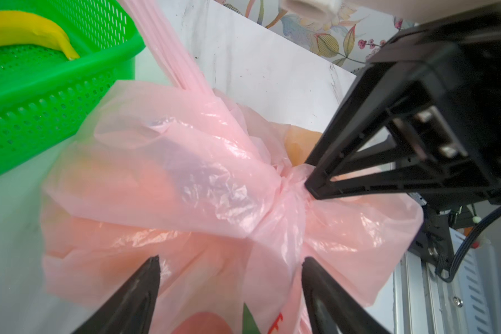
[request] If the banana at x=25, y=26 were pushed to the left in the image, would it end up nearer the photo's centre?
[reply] No
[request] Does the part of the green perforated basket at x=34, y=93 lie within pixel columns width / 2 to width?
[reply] No
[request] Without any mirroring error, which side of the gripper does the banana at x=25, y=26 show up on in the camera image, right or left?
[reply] Left
